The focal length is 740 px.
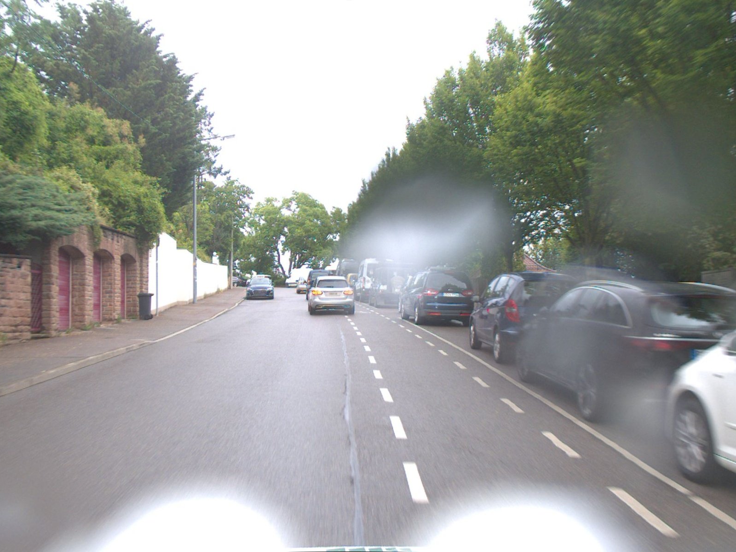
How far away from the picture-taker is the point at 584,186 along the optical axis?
15673 mm

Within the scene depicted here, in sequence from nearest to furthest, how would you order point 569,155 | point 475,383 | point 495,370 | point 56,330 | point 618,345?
point 618,345, point 475,383, point 495,370, point 569,155, point 56,330

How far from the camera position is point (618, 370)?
25.1 ft

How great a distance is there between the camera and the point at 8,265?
52.1ft

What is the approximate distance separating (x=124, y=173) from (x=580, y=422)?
23342 millimetres

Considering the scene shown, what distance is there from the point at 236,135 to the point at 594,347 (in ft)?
117

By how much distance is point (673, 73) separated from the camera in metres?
8.51

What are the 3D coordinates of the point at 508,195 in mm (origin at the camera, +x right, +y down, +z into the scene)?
(4190, -2292, 22358)

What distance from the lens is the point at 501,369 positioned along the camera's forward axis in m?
12.3

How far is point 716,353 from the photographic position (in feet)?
19.3

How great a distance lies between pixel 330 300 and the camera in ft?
92.5

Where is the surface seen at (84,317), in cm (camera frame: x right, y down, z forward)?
(-820, 115, 2129)

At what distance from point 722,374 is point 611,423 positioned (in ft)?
7.39

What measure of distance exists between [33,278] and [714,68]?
15.1m

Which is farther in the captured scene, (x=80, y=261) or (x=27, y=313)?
(x=80, y=261)

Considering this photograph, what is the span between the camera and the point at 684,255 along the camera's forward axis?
857 inches

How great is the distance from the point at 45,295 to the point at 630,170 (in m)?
13.7

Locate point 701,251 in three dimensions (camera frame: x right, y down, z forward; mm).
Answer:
(8536, -599, 19302)

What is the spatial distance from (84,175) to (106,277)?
3.56 m

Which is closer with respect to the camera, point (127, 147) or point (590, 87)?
point (590, 87)

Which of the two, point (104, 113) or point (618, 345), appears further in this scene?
point (104, 113)

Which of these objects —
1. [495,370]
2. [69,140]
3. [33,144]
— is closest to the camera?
[495,370]

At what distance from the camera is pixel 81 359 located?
13243 mm
